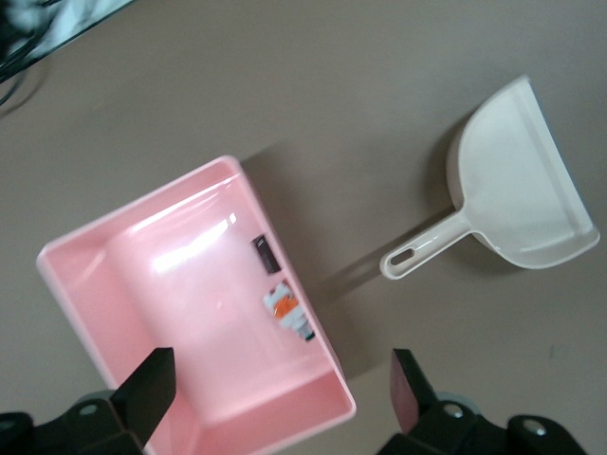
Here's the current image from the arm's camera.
How far does the camera sit from the surface at 377,385?
Answer:
20.0 inches
Tell me how far into the scene the surface at 201,21 sits, measured from the camera.
Answer:
18.3 inches
What's the as-the-crow-flies distance from the surface at 237,239 to the surface at 488,126?
Answer:
14.1 inches
Determine the distance from the surface at 377,385 to the surface at 201,21.
Answer:
21.1 inches
Is the camera more than 40 inches away from the surface at 383,73?
Answer:
no
Judge whether the surface at 292,265 lies more than 26 inches away from the camera.
Answer:
no
In three-dimensional space, how far apart are the surface at 383,73 and the surface at 292,265?
Answer:
10.9 inches
